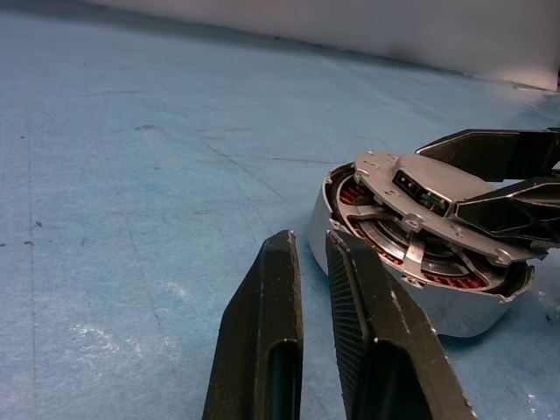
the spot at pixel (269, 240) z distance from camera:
3.5 inches
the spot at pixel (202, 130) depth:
10.0 inches
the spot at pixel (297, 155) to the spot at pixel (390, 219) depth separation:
4.1 inches
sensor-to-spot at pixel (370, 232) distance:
6.0 inches
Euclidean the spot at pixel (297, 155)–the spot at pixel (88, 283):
6.7 inches
